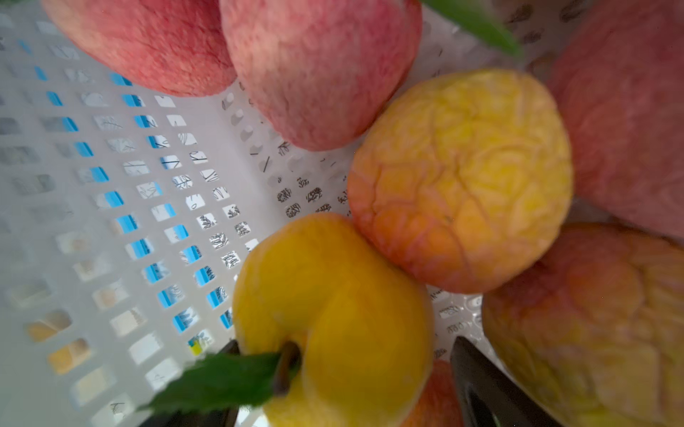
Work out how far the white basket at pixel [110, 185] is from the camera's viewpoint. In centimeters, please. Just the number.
9.2

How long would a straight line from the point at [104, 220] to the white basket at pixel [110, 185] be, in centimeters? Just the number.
1.4

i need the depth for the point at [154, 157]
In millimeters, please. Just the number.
107

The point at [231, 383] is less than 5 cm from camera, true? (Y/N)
N

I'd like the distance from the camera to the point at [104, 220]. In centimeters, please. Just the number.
8.7

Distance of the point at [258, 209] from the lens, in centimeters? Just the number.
14.3

